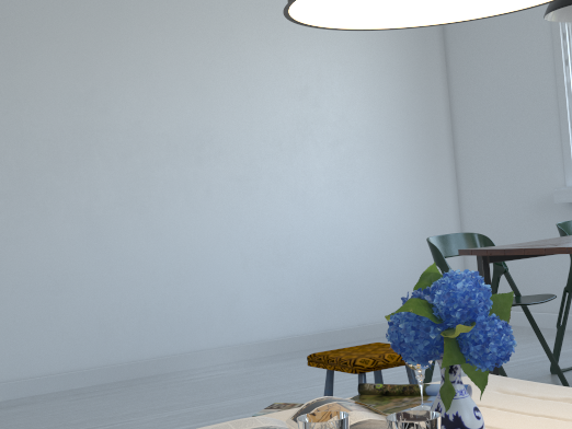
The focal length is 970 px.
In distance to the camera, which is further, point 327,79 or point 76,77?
point 327,79

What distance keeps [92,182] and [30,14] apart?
1384 mm

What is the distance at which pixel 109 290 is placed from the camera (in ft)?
25.3

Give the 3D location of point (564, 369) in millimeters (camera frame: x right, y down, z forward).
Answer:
(1850, 1029, 6487)

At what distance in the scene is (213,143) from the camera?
824 centimetres

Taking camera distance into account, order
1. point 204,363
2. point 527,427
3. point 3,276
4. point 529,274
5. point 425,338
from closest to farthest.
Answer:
1. point 425,338
2. point 527,427
3. point 3,276
4. point 204,363
5. point 529,274

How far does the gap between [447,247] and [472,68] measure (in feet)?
12.1

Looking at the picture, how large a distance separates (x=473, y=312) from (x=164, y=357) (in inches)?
250

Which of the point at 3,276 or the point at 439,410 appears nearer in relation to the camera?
the point at 439,410

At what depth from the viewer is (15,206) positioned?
738 centimetres

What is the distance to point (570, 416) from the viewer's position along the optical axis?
211cm

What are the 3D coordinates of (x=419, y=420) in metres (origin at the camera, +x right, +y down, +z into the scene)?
(0.23, 0.36, 1.70)

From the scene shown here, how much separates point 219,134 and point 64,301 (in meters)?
1.94

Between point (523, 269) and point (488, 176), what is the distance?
0.94m

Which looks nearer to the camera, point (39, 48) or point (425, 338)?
point (425, 338)

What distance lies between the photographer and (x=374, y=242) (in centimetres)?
901

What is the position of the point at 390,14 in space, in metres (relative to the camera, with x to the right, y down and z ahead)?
(0.23, -0.44, 2.15)

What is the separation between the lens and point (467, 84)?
9277 mm

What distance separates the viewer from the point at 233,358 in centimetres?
821

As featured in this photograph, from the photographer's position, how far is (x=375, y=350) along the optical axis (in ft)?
14.3

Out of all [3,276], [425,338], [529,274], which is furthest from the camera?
[529,274]

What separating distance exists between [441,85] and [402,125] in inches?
24.5

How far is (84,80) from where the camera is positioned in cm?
770
